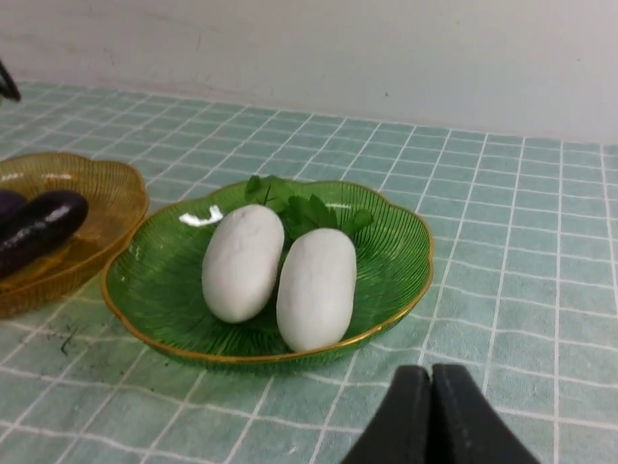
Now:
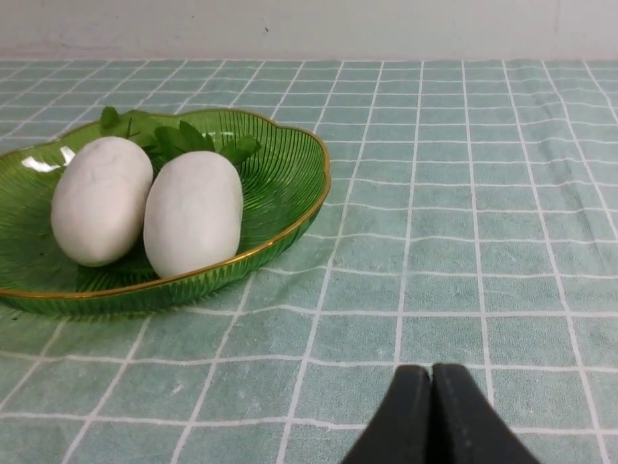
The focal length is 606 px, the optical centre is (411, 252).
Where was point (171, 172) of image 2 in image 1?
[304, 250]
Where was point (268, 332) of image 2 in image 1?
[369, 406]
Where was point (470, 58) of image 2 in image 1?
[569, 138]
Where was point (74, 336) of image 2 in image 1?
[211, 386]
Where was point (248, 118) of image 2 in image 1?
[365, 193]
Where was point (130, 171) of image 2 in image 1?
[269, 241]
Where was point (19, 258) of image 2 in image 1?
[170, 303]
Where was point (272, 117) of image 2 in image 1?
[383, 185]
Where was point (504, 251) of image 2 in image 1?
[581, 355]
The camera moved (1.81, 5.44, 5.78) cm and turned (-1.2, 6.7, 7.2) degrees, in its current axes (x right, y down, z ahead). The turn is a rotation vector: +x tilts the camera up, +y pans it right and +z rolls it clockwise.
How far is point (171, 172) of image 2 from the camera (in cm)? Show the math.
Match in image 1: (304, 250)
Lens distortion: small
With the camera's turn undone = (304, 250) rotated by (1.2, -6.7, -7.2) degrees = (229, 255)
Parallax in y = 255 − 172 = 83 px
Pixels from centre = 255 − 252 = 3 px
Depth = (focal length × move down − pixels from centre × move ahead) ÷ parallax = (606 × 5.44 − 3 × 5.78) ÷ 83 = (3296.64 − 17.34) ÷ 83 = 3279.3 ÷ 83 = 39.5 cm
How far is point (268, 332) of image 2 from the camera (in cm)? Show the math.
Match in image 1: (369, 406)
Lens distortion: small
With the camera's turn undone = (369, 406) rotated by (1.2, -6.7, -7.2) degrees = (317, 403)
Parallax in y = 403 − 332 = 71 px
Pixels from centre = 403 − 252 = 151 px
Depth = (focal length × move down − pixels from centre × move ahead) ÷ parallax = (606 × 5.44 − 151 × 5.78) ÷ 71 = (3296.64 − 872.78) ÷ 71 = 2423.86 ÷ 71 = 34.1 cm
